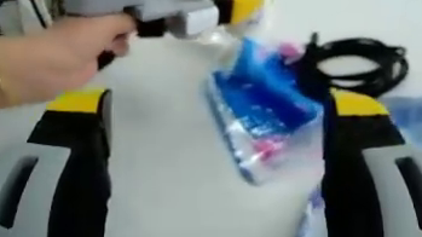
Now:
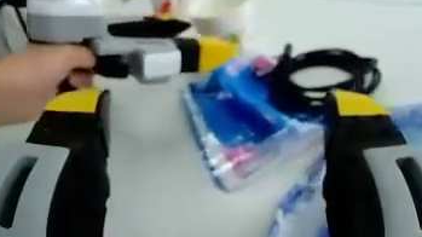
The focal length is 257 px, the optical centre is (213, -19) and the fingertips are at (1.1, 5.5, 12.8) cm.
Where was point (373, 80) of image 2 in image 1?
[401, 70]
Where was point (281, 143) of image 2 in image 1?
[312, 133]
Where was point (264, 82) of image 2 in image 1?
[292, 71]
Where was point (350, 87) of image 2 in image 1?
[376, 78]
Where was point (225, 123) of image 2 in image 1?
[252, 113]
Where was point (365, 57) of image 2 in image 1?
[393, 46]
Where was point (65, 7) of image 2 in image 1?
out of view
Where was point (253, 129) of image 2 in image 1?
[282, 119]
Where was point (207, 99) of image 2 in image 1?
[232, 88]
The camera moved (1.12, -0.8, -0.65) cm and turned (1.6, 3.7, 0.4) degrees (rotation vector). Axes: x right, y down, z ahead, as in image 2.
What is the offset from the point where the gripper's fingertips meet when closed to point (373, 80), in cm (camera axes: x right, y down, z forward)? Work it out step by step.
Same point in image 1: (401, 70)
Lens distortion: too large to triangulate
Estimated depth: about 19.0 cm
Right of the camera: about 14.7 cm
Down from the camera: about 9.2 cm
From the fingertips = (right, down, depth) - fingertips = (14.7, 9.2, 19.0) - (1.1, 5.5, 12.8) = (13.6, 3.7, 6.2) cm
Between the fingers? no
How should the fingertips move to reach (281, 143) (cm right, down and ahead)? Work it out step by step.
Same point in image 1: (312, 133)
Lens distortion: too large to triangulate
Estimated depth: about 15.0 cm
Right of the camera: about 4.8 cm
Down from the camera: about 11.4 cm
From the fingertips = (right, down, depth) - fingertips = (4.8, 11.4, 15.0) - (1.1, 5.5, 12.8) = (3.7, 5.9, 2.2) cm
Between the fingers? no
